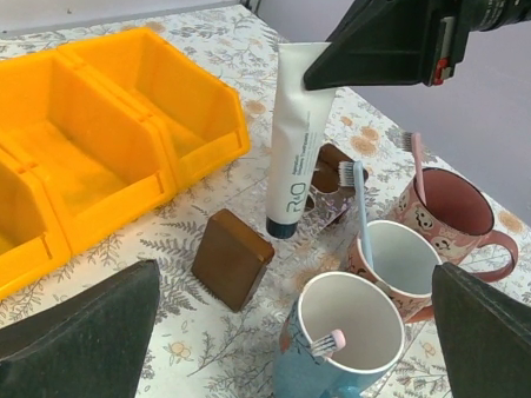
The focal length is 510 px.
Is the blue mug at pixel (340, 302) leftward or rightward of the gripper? right
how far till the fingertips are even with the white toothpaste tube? 20.1 cm
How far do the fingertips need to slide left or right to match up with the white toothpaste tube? right: 0.1 cm
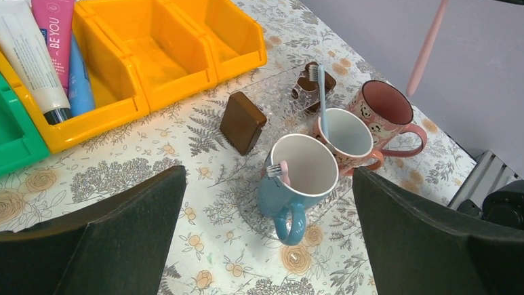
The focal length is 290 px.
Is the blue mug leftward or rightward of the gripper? right
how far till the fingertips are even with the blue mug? 6.9 cm
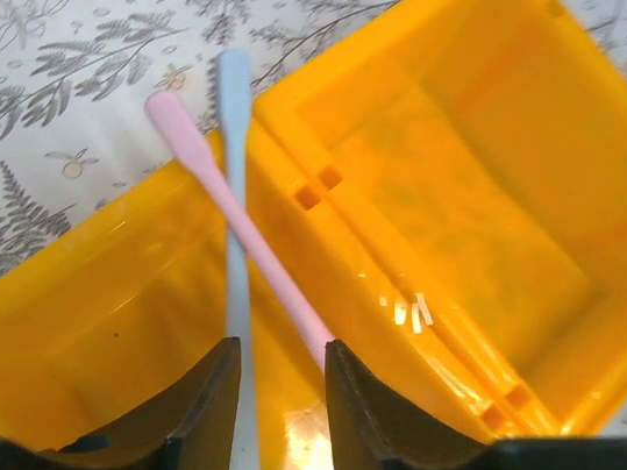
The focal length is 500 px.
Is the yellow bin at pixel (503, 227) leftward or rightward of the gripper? right
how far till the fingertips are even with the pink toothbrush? 6.0 cm
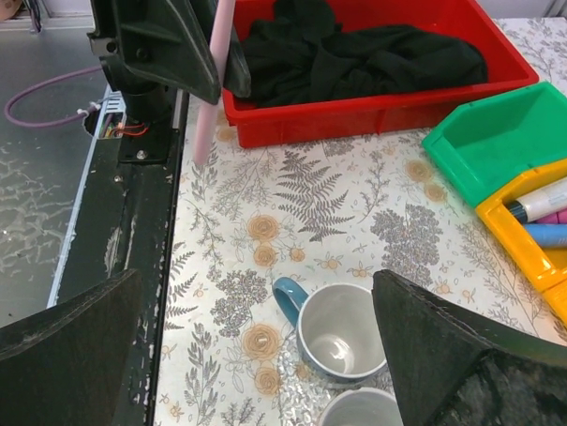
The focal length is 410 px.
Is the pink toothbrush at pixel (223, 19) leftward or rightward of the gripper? left
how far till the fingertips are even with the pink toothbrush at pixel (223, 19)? 12.1 cm
